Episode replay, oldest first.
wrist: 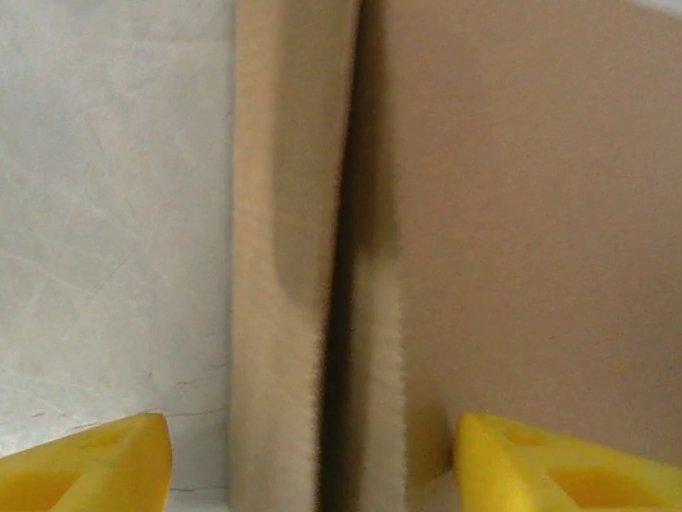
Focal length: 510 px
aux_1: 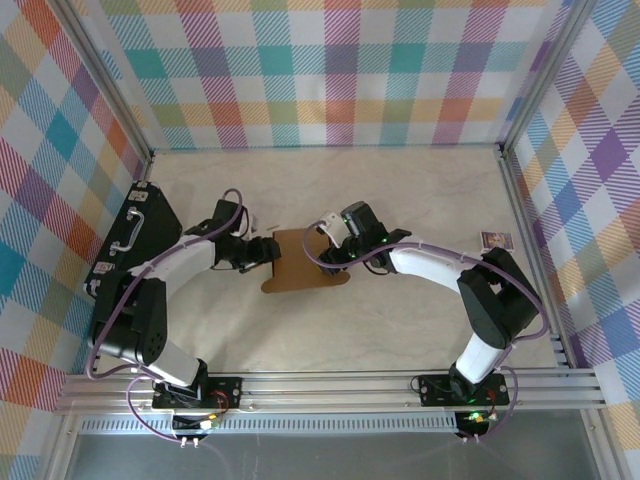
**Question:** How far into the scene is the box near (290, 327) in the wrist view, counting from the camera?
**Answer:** 10.5 cm

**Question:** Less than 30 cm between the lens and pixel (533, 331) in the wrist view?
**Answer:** yes

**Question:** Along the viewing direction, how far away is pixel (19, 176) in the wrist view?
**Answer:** 10.6 cm

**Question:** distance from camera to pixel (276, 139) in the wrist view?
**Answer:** 10.7 cm

